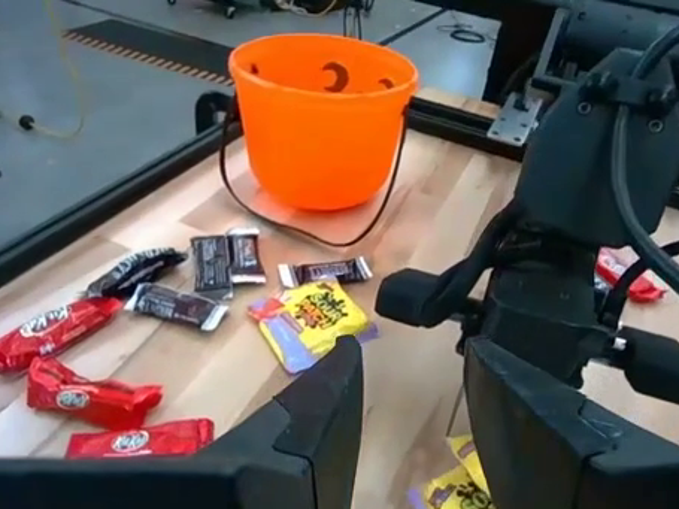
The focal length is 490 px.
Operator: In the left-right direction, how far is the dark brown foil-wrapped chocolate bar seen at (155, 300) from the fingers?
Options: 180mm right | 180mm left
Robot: 180mm left
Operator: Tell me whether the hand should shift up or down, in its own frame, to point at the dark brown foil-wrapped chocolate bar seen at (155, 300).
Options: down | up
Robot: down
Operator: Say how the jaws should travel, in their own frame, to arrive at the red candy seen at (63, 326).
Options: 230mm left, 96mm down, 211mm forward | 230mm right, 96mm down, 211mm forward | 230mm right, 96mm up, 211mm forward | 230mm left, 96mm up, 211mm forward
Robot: 230mm left, 96mm down, 211mm forward
